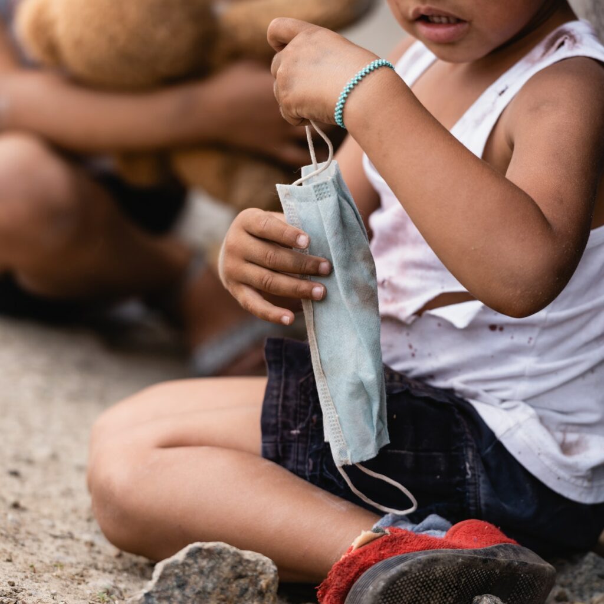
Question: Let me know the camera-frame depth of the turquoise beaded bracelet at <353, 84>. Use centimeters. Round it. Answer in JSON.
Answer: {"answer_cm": 74}

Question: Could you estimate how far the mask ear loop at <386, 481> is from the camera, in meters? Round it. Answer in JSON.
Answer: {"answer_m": 0.83}

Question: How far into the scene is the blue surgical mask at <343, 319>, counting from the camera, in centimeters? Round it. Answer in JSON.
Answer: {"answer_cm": 79}

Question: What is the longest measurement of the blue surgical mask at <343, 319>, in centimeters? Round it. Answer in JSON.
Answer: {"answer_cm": 23}

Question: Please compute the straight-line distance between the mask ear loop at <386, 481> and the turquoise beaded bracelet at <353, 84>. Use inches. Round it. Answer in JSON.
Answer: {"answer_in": 10}

